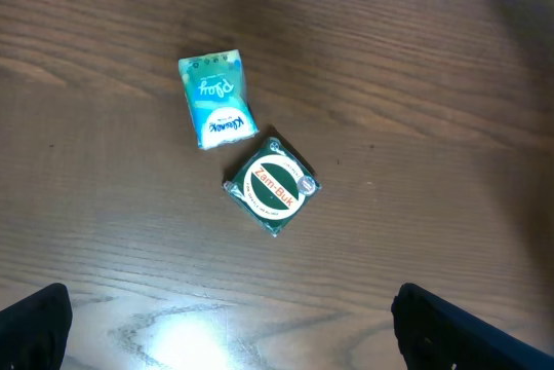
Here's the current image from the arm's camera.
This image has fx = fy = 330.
Estimate the width of the teal tissue pack: is it below 7 centimeters? Write 1 for yes and 0 for no. -> 1
Does the green Zam-Buk tin at (272,188) stay within the width that fits between gripper fingers opened to 10 centimeters? Write 1 for yes and 0 for no. -> 1
If the teal tissue pack at (212,71) marks the destination, how far should the green Zam-Buk tin at (272,188) travel left/right, up/down and forward/back as the camera sees it? Report lengths in centimeters. -> left by 5.1, then up by 9.6, then back by 1.6
